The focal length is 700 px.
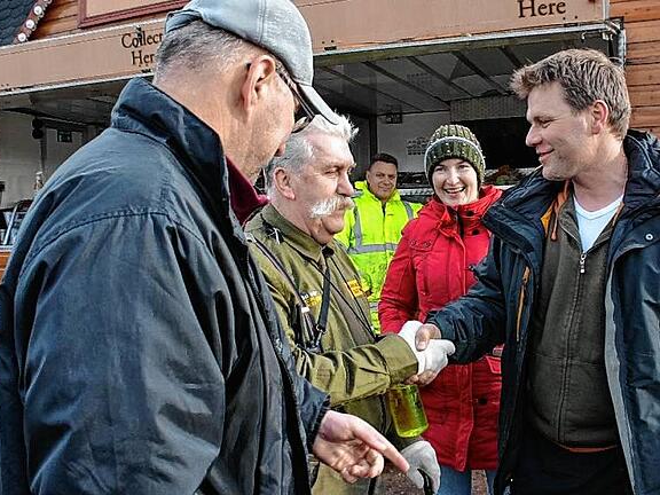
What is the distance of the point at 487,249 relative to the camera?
3044 millimetres

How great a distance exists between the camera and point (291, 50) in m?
1.35

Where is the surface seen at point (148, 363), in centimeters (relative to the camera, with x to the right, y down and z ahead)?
(-25, 16, 96)

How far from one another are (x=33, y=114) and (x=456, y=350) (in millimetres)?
8211

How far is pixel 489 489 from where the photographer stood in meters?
3.02

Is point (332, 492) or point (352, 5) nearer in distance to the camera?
point (332, 492)

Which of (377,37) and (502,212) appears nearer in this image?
(502,212)

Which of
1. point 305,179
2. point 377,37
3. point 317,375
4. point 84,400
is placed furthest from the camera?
point 377,37

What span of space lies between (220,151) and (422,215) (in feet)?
7.18

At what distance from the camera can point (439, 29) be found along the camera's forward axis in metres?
4.60

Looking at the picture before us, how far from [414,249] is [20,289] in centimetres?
234

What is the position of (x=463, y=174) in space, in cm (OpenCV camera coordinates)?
(60, -33, 317)

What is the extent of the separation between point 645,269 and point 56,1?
8.63 metres

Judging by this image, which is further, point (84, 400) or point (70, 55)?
point (70, 55)

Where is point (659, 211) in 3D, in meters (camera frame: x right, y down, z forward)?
(0.98, -0.11, 2.09)

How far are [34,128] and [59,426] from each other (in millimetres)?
9314

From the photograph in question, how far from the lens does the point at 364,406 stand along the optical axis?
2351mm

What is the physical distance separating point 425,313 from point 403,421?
776 millimetres

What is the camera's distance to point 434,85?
747 cm

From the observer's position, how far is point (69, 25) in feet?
28.8

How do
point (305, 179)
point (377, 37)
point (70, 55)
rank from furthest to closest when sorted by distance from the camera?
point (70, 55) → point (377, 37) → point (305, 179)

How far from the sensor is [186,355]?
1014mm

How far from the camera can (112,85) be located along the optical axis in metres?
6.26
